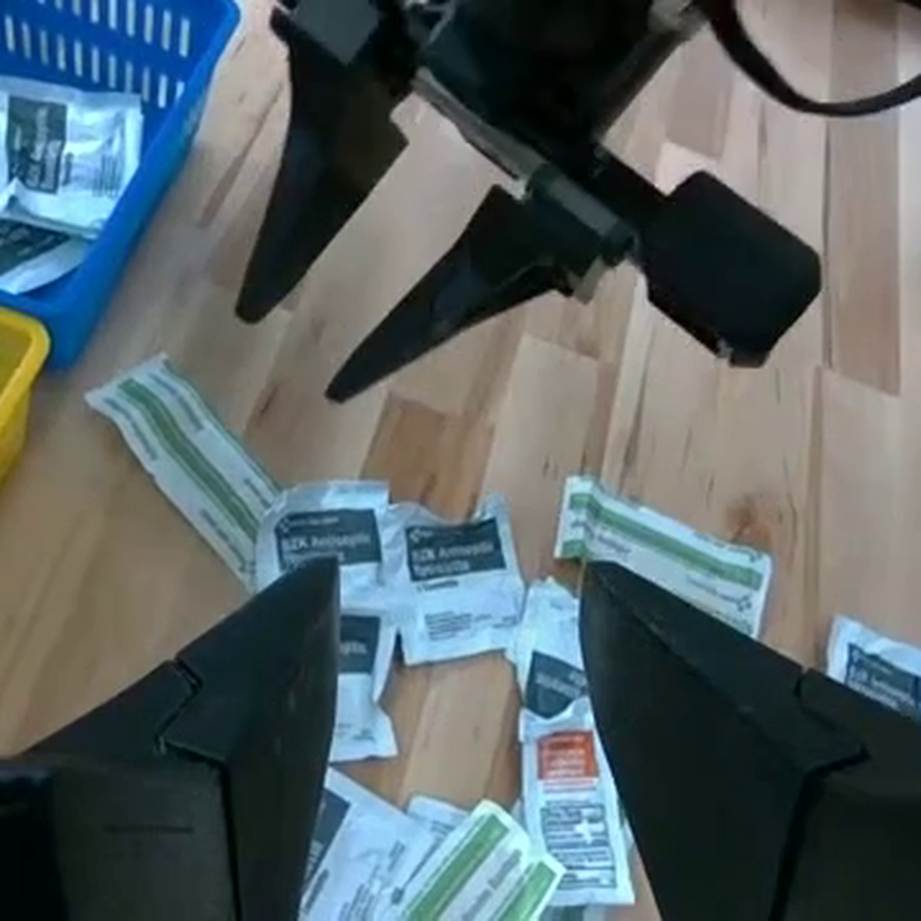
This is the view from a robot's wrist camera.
[request] Would packing the green-and-white strip packet seen at 709,571 away shrink the tally of items left of the gripper in the camera's view?
[reply] no
[request] If this photo were mirrored horizontally, on which side of the green-and-white strip packet seen at 709,571 would the gripper appear, left or right?
[reply] right
